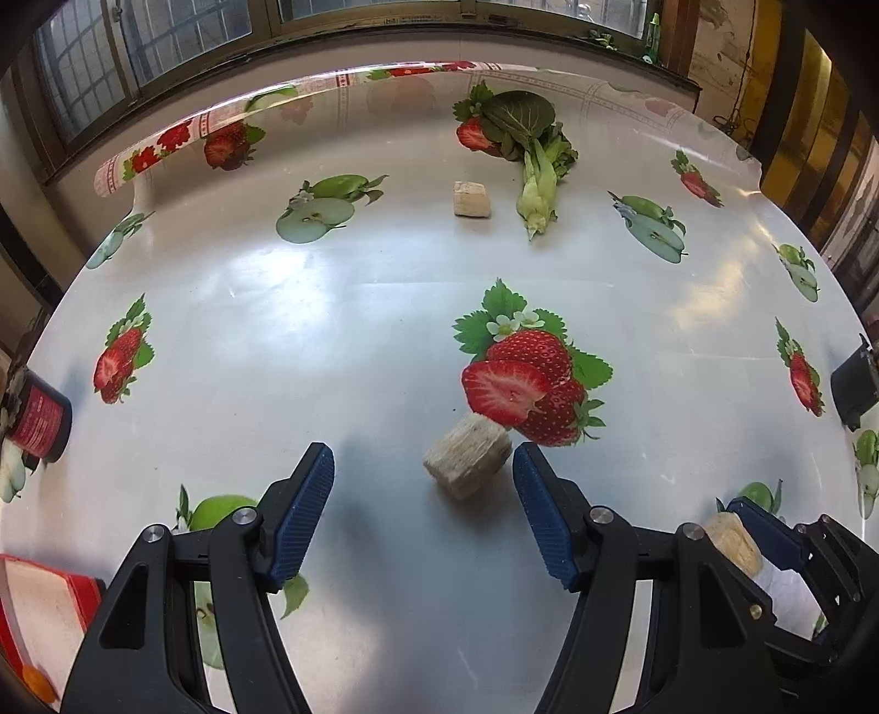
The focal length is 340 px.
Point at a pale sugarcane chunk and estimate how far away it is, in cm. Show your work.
Position in the image: (477, 445)
Opposite edges: (439, 483), (498, 424)
Size in pixels = sqrt((498 - 439)^2 + (483 - 424)^2) = 83 px
Physical size: about 2.9 cm
Depth = focal length * physical size / size in pixels = 340 * 2.9 / 83 = 11.9 cm
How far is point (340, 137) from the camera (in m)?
0.270
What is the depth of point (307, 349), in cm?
16.6
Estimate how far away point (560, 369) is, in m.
0.154
